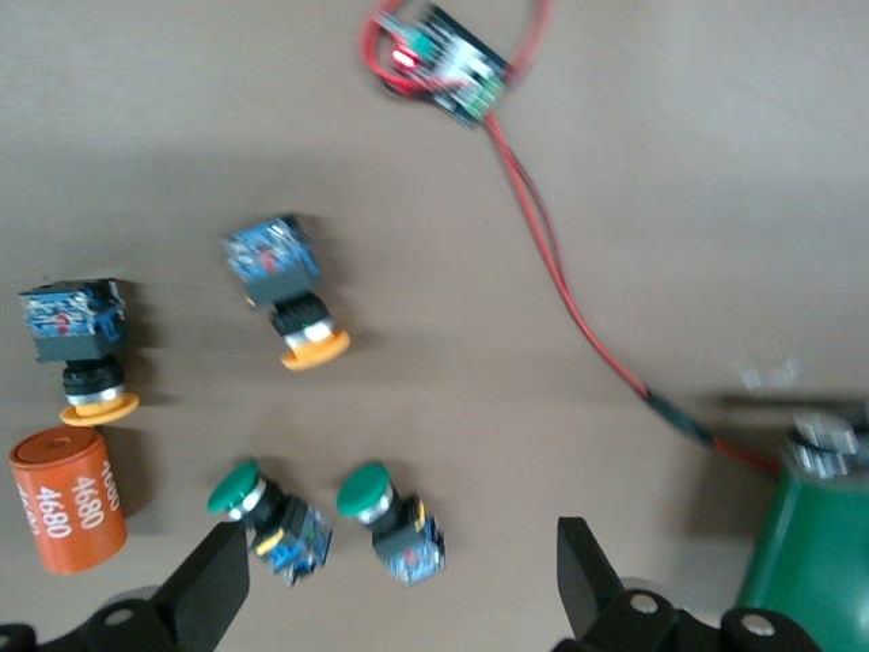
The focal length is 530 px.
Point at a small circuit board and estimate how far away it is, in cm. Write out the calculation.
Position in the image: (448, 57)
Opposite edges: (416, 38), (495, 102)
Apparent size = √((495 − 416)² + (102 − 38)²) = 102 px
Real size ≈ 4.9 cm
Distance = focal length × real size ÷ apparent size = 530 × 4.9 ÷ 102 = 25.5 cm
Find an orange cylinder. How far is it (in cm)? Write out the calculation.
Position in the image: (61, 467)
Opposite edges: (51, 429), (89, 567)
Apparent size = √((89 − 51)² + (567 − 429)²) = 143 px
Real size ≈ 8.8 cm
Distance = focal length × real size ÷ apparent size = 530 × 8.8 ÷ 143 = 32.6 cm
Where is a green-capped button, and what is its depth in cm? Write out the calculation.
Position in the image: (367, 485)
Opposite edges: (340, 512), (385, 467)
Apparent size = √((385 − 340)² + (512 − 467)²) = 64 px
Real size ≈ 3.8 cm
Distance = focal length × real size ÷ apparent size = 530 × 3.8 ÷ 64 = 31.5 cm
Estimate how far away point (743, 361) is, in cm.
32.2
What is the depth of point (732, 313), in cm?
31.1
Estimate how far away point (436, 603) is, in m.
0.389
